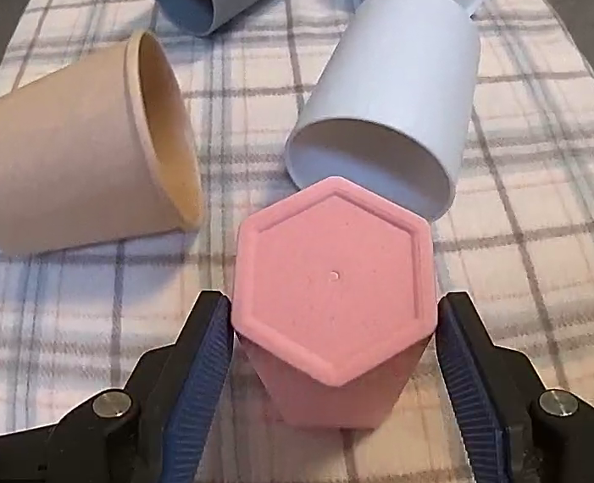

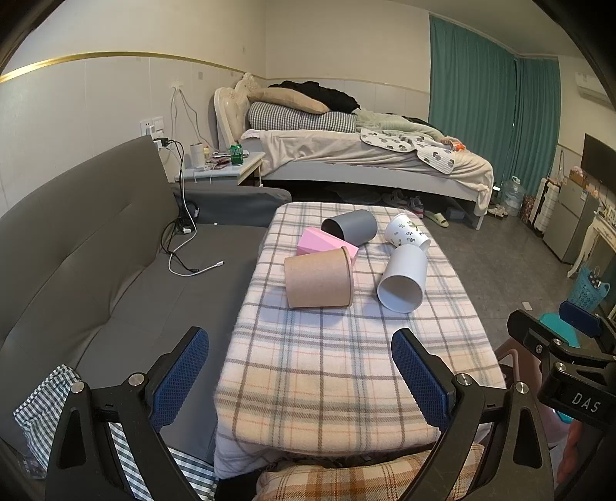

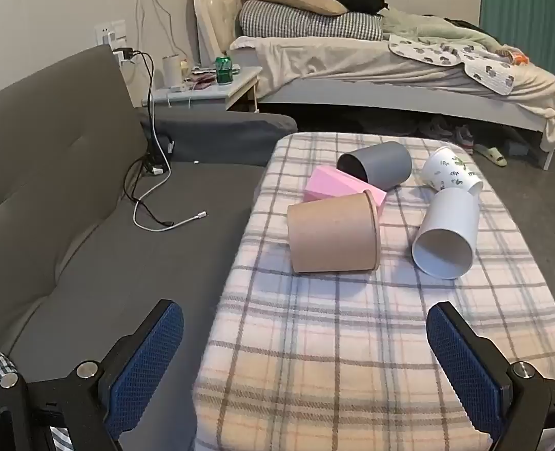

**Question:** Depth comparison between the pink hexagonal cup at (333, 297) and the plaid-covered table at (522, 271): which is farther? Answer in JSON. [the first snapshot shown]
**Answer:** {"answer": "plaid-covered table"}

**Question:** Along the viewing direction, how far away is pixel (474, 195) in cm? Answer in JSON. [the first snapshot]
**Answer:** {"answer_cm": 24.0}

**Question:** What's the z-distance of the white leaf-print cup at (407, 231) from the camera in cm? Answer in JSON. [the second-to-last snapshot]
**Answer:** {"answer_cm": 42.8}

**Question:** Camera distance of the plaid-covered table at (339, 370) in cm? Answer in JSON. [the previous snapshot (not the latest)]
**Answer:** {"answer_cm": 26.6}

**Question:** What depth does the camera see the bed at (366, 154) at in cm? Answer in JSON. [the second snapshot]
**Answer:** {"answer_cm": 143.5}

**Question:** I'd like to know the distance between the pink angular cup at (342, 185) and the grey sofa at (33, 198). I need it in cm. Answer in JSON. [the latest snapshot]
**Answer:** {"answer_cm": 67.4}

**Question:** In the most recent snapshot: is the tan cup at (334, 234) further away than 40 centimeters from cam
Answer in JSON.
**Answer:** {"answer": false}

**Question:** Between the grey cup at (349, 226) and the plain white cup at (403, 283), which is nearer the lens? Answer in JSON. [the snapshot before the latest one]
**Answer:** {"answer": "plain white cup"}

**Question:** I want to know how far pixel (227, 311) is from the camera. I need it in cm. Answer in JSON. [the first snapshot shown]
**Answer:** {"answer_cm": 11.8}

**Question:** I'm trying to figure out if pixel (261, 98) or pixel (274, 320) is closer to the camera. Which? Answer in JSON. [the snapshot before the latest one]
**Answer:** {"answer": "pixel (274, 320)"}

